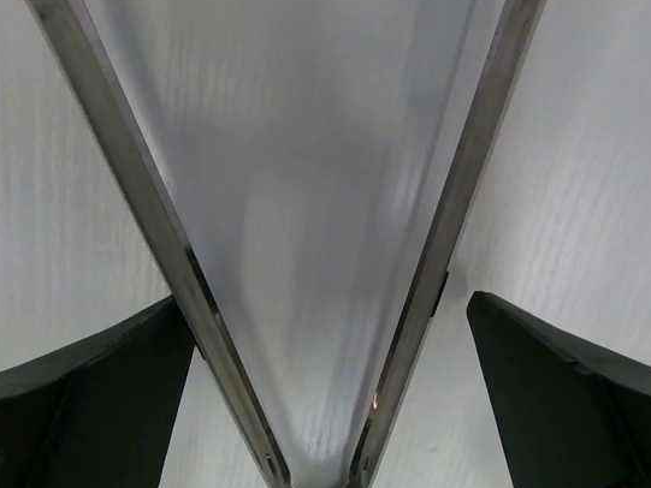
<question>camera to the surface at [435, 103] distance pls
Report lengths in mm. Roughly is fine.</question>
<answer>~132 millimeters</answer>
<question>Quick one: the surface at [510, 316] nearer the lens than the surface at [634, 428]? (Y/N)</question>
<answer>N</answer>
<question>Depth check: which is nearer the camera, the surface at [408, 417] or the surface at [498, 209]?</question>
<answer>The surface at [498, 209]</answer>
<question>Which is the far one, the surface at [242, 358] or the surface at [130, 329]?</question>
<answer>The surface at [242, 358]</answer>
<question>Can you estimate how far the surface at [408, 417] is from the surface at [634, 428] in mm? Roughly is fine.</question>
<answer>~110 millimeters</answer>
